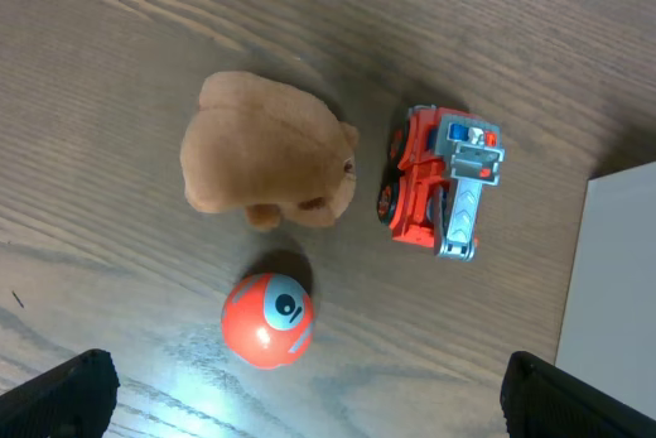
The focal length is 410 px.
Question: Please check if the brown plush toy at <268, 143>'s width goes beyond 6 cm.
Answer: yes

